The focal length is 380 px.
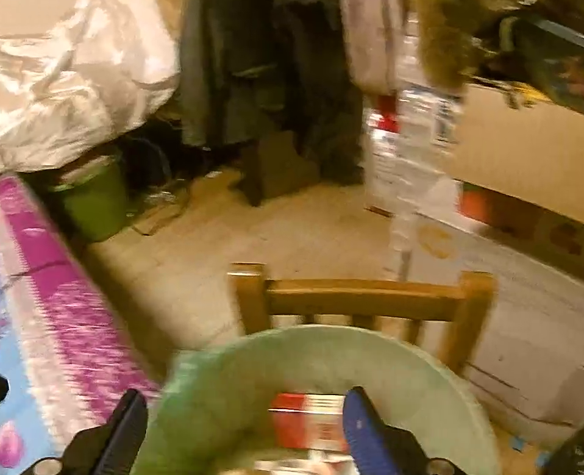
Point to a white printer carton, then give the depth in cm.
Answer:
(550, 333), 49.7 cm

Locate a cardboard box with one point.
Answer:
(580,192)

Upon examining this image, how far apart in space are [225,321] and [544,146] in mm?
878

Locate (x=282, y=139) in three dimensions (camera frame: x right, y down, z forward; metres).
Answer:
(-0.029, -0.372, 1.401)

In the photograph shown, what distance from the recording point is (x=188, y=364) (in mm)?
250

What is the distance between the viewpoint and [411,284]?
1.107ft

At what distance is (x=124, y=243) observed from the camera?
1.35 meters

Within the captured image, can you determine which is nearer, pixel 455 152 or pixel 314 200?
pixel 455 152

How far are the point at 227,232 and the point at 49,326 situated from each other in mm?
1012

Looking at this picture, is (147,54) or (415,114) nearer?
(415,114)

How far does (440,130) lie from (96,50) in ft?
4.29

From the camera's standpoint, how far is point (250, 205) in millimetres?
1469

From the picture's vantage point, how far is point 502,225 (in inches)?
20.91

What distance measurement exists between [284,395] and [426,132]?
0.69m

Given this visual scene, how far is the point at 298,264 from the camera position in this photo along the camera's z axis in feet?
3.85

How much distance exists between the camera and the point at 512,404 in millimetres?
614

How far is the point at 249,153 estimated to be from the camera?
1.40 m

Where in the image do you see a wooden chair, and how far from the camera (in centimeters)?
[360,290], 33.5 centimeters

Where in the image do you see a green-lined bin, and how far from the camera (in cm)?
(441, 375), 24.3 cm

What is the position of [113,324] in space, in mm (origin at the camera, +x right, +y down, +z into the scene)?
(-194, 91, 369)

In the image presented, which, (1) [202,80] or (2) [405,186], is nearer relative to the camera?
(2) [405,186]
